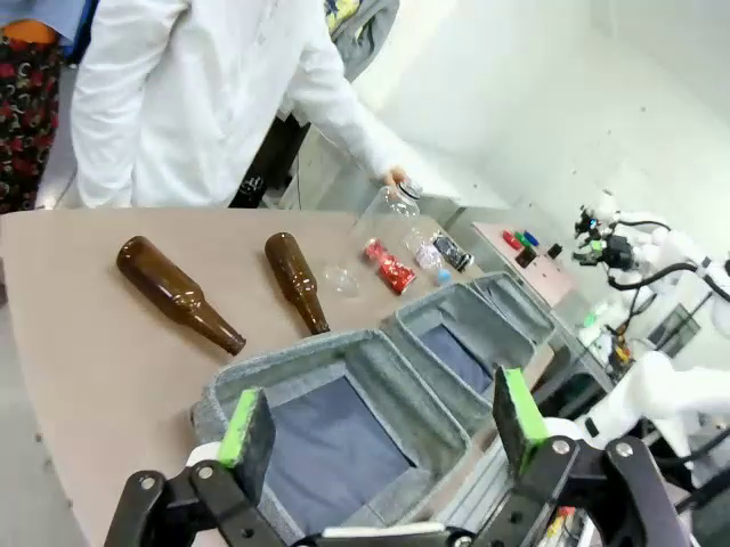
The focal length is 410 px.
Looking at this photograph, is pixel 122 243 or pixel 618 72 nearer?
pixel 122 243

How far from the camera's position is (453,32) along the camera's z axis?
2.134 metres

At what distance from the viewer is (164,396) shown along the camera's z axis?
1.304ft

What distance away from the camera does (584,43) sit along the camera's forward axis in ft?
10.465

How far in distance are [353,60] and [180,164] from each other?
95.5 centimetres

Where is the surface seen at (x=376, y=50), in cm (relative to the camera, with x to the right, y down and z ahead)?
(4.3, -84.4, 136.4)

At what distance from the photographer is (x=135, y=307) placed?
44.9cm

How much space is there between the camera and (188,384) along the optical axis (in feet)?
1.398

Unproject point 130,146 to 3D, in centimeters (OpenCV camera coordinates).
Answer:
(-34.9, -19.8, 52.4)

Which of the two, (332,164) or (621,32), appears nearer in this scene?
(332,164)

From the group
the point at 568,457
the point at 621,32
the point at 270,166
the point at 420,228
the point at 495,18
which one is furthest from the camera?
the point at 621,32

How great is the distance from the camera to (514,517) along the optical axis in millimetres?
74

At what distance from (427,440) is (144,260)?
43.5 cm

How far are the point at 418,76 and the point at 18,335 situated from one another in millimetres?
2433

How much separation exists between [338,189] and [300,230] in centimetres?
173.7

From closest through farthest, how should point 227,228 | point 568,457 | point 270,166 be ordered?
point 568,457
point 227,228
point 270,166

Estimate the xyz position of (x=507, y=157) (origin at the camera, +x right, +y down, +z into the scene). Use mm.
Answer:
(1424, -1228, 3879)

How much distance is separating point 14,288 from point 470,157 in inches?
151.01

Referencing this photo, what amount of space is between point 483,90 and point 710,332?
2883 mm

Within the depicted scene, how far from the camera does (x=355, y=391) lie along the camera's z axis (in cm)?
56.6

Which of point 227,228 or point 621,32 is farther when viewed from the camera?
point 621,32

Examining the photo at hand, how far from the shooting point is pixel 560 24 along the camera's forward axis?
9.056 ft

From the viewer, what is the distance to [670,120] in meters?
2.919
